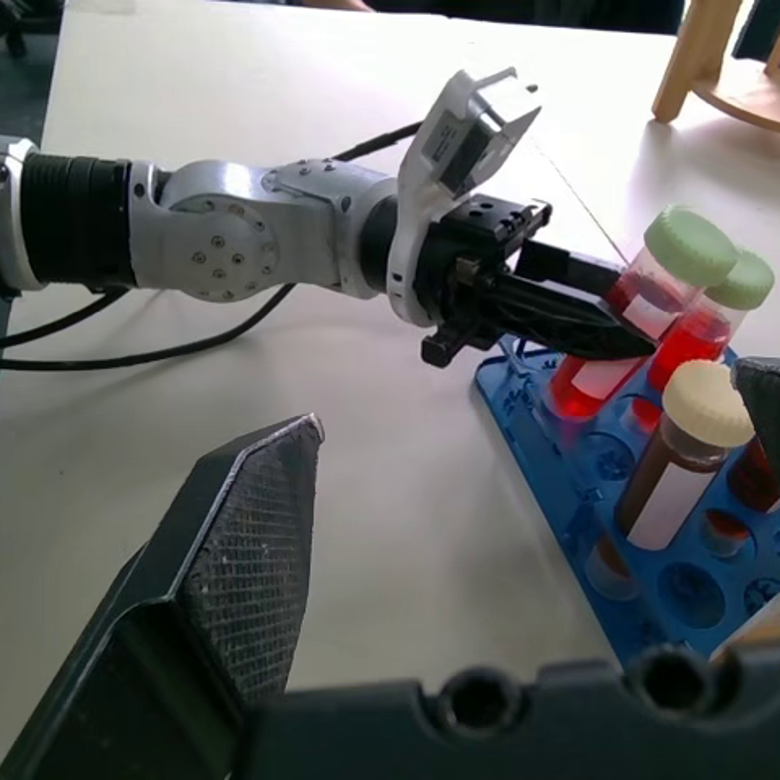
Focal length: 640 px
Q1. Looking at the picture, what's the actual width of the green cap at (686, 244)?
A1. 3.6 cm

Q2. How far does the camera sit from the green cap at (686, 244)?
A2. 24.4 cm

